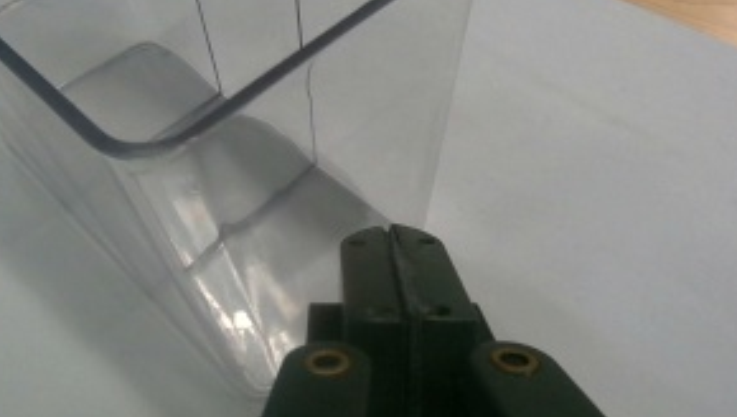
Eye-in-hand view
shallower of point (702, 120) and point (184, 408) - point (184, 408)
point (560, 341) depth from viewpoint - 0.13 m
camera-to-point (448, 130) distance - 0.17 m
